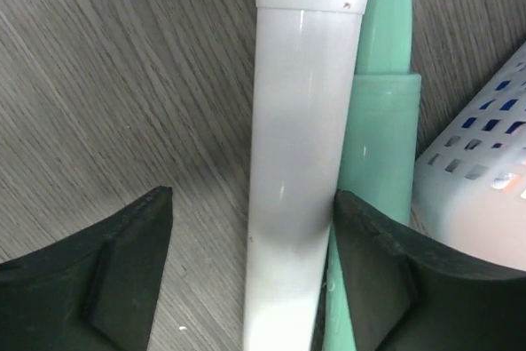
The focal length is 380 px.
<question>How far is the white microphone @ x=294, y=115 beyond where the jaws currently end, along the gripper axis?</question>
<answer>0.9 centimetres ahead.</answer>
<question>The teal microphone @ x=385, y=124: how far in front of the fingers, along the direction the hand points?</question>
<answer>1.6 centimetres along the approach axis.</answer>
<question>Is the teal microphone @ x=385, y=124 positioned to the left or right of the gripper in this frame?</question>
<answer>Looks like right.</answer>
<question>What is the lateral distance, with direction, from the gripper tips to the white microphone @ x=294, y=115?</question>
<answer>Looks like 1.5 centimetres right.</answer>
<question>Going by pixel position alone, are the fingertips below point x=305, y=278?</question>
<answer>No.</answer>
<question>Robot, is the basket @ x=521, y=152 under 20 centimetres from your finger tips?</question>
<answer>yes</answer>
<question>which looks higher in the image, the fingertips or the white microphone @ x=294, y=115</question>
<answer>The white microphone @ x=294, y=115 is higher in the image.</answer>
